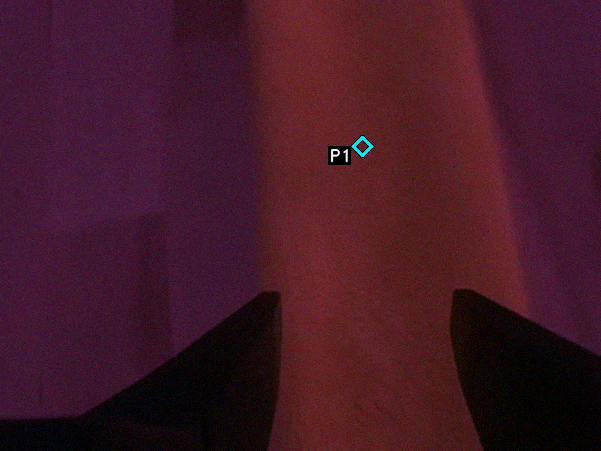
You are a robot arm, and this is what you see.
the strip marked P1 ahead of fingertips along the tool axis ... 80mm
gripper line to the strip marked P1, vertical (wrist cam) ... 19mm up
